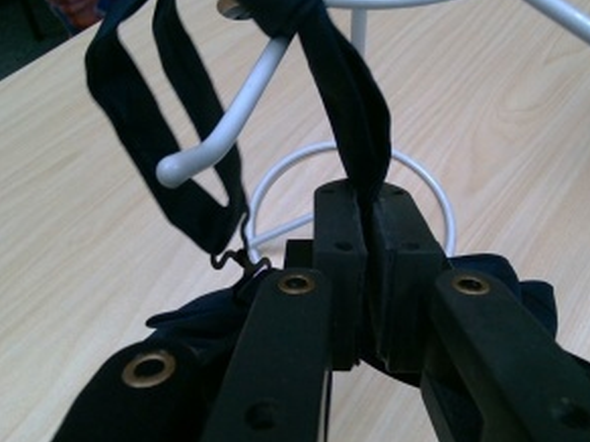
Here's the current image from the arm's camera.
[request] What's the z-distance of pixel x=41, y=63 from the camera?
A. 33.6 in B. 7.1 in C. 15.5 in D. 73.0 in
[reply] C.
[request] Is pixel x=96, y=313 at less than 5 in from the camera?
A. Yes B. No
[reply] B.
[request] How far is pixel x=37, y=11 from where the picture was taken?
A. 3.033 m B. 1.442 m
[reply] B.
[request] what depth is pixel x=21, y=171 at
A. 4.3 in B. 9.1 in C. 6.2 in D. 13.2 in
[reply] D.
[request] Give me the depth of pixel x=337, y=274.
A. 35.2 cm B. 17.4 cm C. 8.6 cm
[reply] C.
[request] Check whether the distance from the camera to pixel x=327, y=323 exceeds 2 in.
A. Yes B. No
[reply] A.
